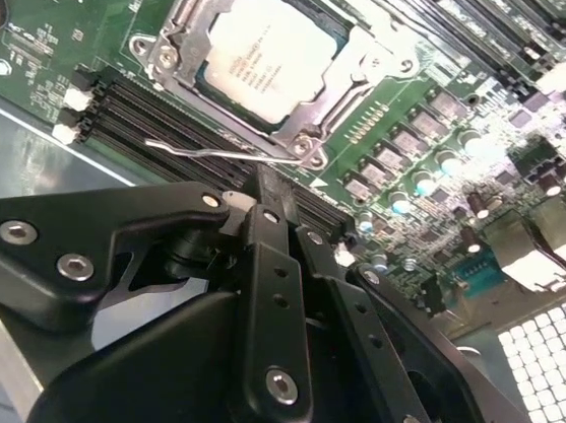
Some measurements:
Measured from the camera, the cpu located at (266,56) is 0.158 meters away.
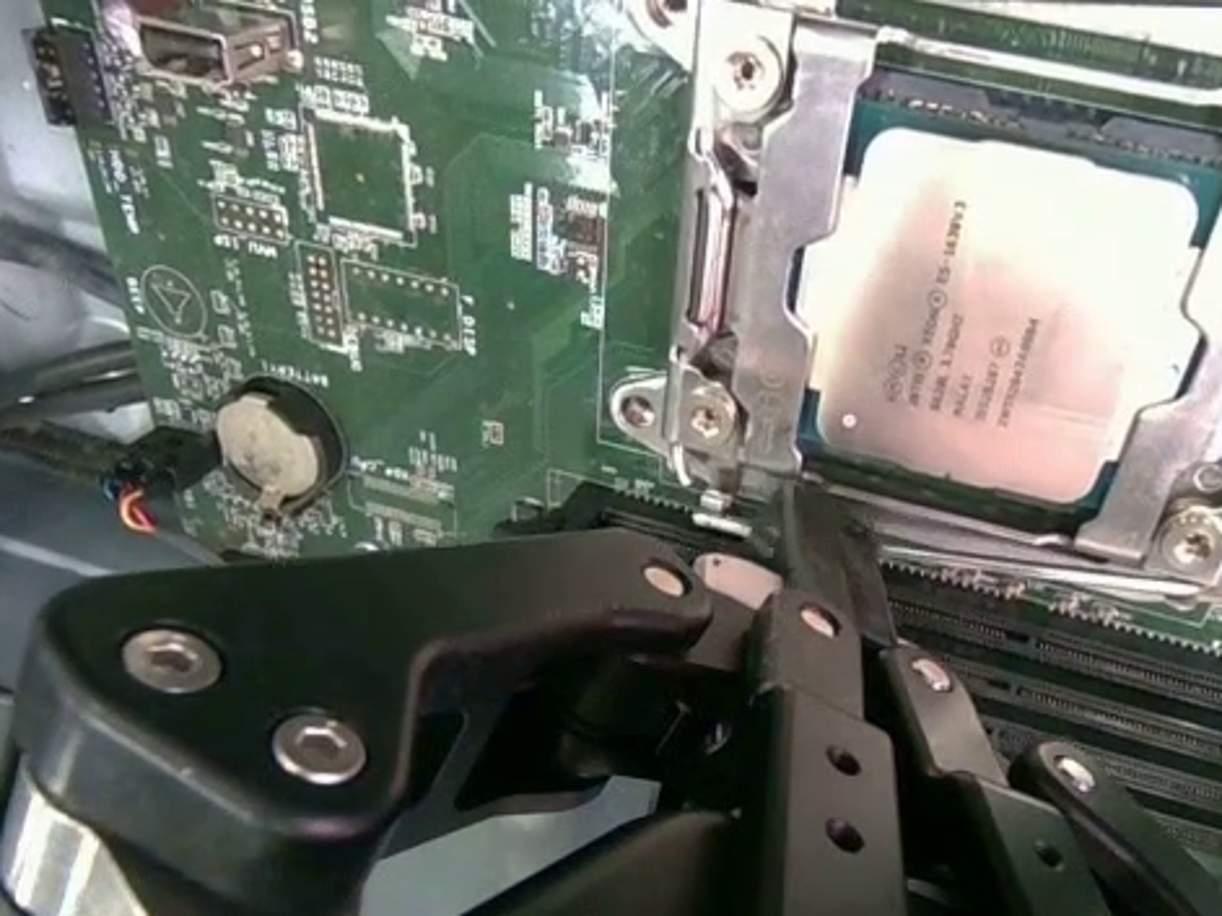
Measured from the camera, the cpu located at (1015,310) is 0.126 meters away.
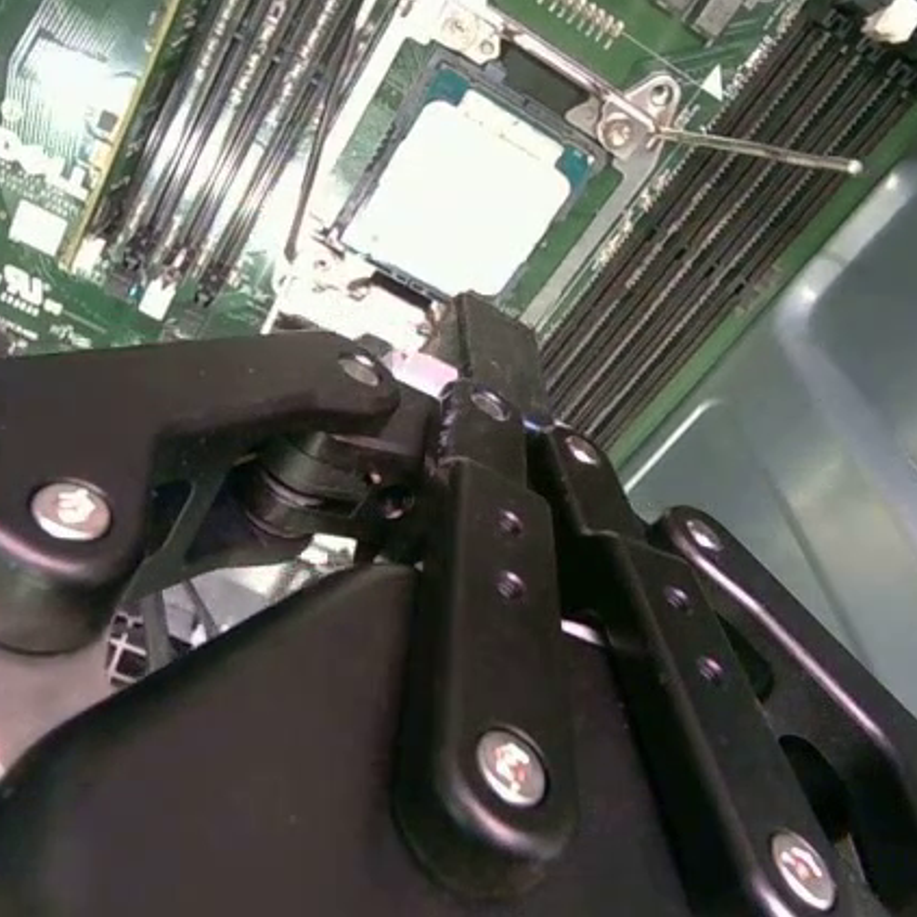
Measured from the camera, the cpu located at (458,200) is 0.220 meters away.
